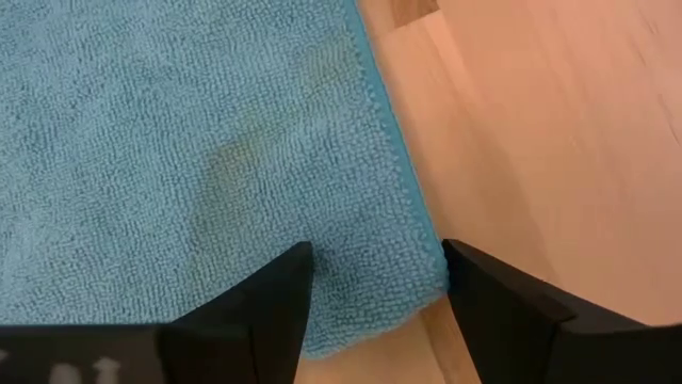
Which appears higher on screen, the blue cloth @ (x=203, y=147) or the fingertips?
the blue cloth @ (x=203, y=147)
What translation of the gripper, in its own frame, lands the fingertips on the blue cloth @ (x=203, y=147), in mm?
left 61, up 29, forward 27
